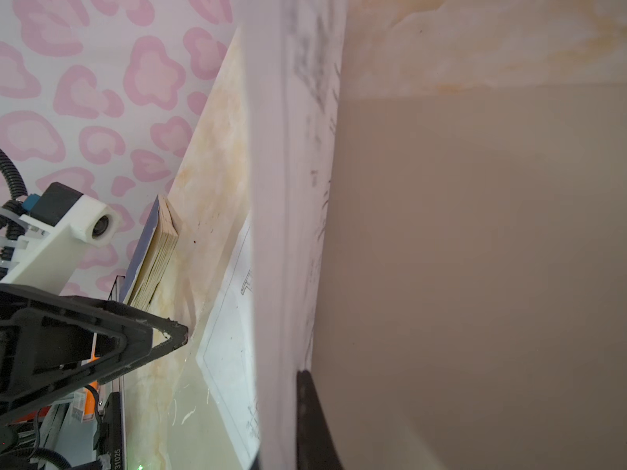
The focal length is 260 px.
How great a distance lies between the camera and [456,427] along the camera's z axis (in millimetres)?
96

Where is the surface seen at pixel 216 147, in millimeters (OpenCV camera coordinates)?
(-111, -94, 294)

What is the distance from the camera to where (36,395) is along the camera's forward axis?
124mm

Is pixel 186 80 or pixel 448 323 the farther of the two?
pixel 186 80

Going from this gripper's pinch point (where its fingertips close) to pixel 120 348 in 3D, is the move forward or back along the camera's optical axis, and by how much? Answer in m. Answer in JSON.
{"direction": "forward", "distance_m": 0.049}

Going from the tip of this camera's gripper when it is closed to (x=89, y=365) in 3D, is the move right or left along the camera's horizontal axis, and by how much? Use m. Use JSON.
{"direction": "left", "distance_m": 0.115}

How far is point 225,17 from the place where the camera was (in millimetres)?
386

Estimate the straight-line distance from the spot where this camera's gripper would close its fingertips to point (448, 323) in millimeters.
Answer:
63

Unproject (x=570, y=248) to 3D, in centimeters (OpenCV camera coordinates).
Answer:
(7.9, 0.4, 8.7)

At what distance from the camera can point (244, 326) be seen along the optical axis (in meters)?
0.191

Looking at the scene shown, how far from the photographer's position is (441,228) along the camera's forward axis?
114 mm

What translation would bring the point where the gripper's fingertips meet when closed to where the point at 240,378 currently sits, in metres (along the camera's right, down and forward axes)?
(-0.043, 0.044, 0.087)

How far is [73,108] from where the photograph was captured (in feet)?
1.126

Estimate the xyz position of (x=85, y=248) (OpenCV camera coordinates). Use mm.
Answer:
(-185, 11, 200)

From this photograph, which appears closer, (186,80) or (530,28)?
(530,28)

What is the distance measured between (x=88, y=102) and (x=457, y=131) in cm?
46.3

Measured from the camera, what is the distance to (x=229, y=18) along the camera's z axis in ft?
1.279

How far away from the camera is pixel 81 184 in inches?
15.41

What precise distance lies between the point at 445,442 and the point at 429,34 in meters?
0.171

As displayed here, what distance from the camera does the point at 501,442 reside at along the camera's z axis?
8.8cm

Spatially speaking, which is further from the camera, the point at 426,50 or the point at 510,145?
the point at 426,50

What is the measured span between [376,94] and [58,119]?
1.439 feet

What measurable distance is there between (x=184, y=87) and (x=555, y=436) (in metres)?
0.502

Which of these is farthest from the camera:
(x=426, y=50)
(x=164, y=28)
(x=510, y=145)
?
(x=164, y=28)

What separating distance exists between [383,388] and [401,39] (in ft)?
0.552

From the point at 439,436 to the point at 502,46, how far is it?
0.146 meters

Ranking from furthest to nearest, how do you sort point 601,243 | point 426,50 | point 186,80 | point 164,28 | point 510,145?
point 186,80
point 164,28
point 426,50
point 510,145
point 601,243
